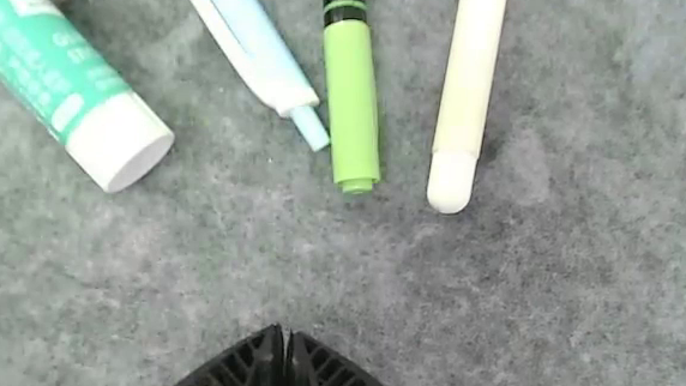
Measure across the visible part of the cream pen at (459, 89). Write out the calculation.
True size ≈ 1.2 cm
Endpoints: (443, 87), (489, 95)
Size in the image = sqrt((489 - 443)^2 + (95 - 87)^2) = 47 px
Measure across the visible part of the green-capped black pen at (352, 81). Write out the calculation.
True size ≈ 1.2 cm
Endpoints: (326, 84), (374, 80)
Size in the image = sqrt((374 - 326)^2 + (84 - 80)^2) = 48 px
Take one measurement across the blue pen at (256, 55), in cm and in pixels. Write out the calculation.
True size ≈ 1.4 cm
Endpoints: (235, 69), (282, 39)
Size in the image = sqrt((282 - 235)^2 + (69 - 39)^2) = 56 px
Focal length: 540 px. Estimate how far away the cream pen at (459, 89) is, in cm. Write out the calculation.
Depth = focal length * true size / size in the image = 540 * 1.2 / 47 = 13.8 cm
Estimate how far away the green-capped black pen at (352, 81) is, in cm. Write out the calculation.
Depth = focal length * true size / size in the image = 540 * 1.2 / 48 = 13.5 cm
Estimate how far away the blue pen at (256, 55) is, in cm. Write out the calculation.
Depth = focal length * true size / size in the image = 540 * 1.4 / 56 = 13.5 cm
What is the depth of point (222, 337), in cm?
13.3
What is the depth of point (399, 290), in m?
0.141
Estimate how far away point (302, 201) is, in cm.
13.8
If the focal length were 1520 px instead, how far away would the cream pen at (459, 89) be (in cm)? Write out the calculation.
Depth = focal length * true size / size in the image = 1520 * 1.2 / 47 = 38.8 cm
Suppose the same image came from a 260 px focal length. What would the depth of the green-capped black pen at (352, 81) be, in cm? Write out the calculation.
Depth = focal length * true size / size in the image = 260 * 1.2 / 48 = 6.5 cm
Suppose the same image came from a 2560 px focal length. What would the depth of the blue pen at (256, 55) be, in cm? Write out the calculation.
Depth = focal length * true size / size in the image = 2560 * 1.4 / 56 = 64.0 cm
